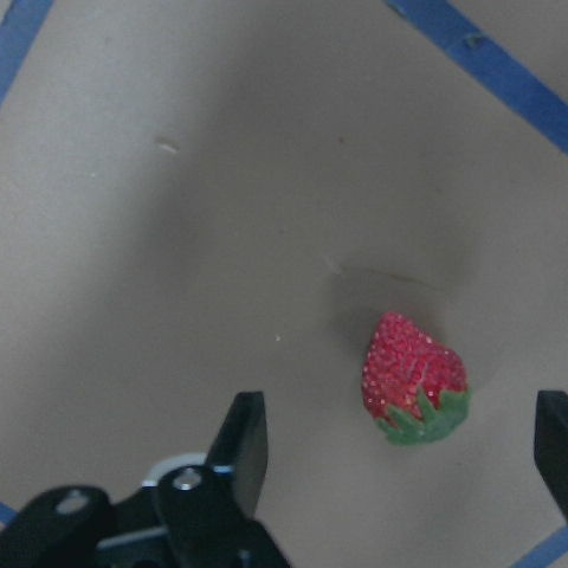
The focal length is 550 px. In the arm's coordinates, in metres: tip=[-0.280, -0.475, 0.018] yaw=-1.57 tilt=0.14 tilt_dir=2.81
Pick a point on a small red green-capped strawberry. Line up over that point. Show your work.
Small red green-capped strawberry: pixel (412, 380)
Where the gripper would land: (399, 415)
Error right in the picture ~ 0.003 m
Error up in the picture ~ 0.009 m
Picture right, in the arm's axes = (cos(yaw), sin(yaw)) = (cos(-1.57), sin(-1.57)) = (0.001, -1.000)
Picture up, in the arm's axes = (-sin(yaw), cos(yaw)) = (1.000, 0.001)
Move = error right * picture right + error up * picture up = 0.003 * (0.001, -1.000) + 0.009 * (1.000, 0.001) = (0.009, -0.003) m
Target = tip + move = (-0.280, -0.475) + (0.009, -0.003) = (-0.271, -0.478) m
Length of the move = sqrt(0.009**2 + (-0.003)**2) = 0.009 m
Lined up before the move (within 0.02 m)? 0.009 < 0.02, so yes
